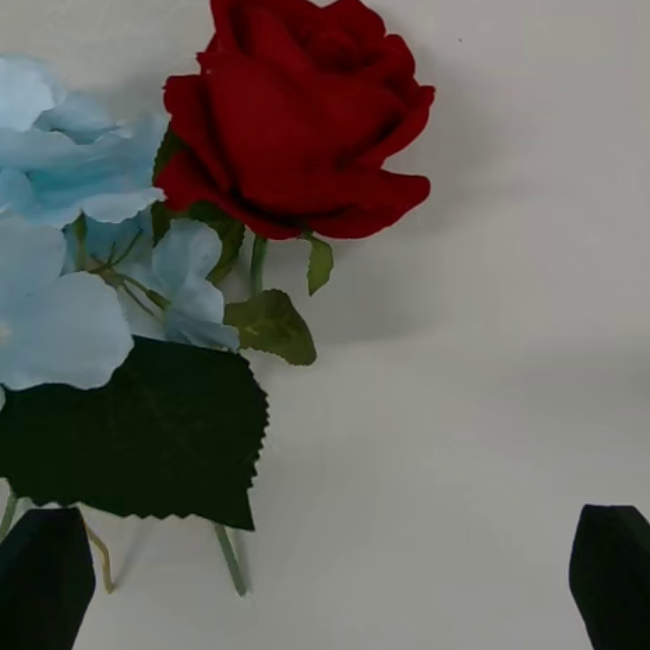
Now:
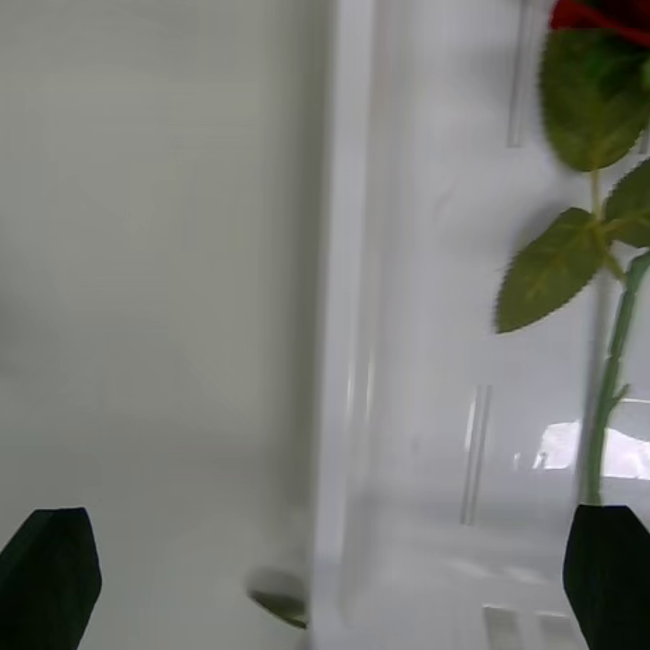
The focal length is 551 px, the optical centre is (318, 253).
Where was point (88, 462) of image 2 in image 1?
[492, 419]
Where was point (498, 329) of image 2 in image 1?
out of view
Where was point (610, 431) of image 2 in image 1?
out of view
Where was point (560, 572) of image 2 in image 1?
out of view
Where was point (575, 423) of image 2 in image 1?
out of view
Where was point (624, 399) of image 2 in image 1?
out of view
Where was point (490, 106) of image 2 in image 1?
out of view
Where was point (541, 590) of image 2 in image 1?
out of view
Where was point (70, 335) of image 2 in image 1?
[437, 277]
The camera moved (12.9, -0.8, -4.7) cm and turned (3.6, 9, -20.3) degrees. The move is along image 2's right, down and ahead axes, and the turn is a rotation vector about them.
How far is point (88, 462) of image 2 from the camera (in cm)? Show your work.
In image 1: (492, 419)
Lens distortion: small
With the camera's turn undone = (492, 419) rotated by (-3.6, -9, 20.3) degrees = (332, 487)
Parallax in x = 332 - 88 = 244 px
Pixels from centre = 332 - 318 = 14 px
Depth = (focal length * move right - pixels from centre * move ahead) / parallax = (551 * 12.9 - 14 * (-4.7)) / 244 = (7107.9 - (-65.8)) / 244 = 7173.7 / 244 = 29.4 cm
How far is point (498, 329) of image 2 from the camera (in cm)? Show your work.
In image 1: out of view, so can't triangulate
Depth by eye ≈ 23.1 cm
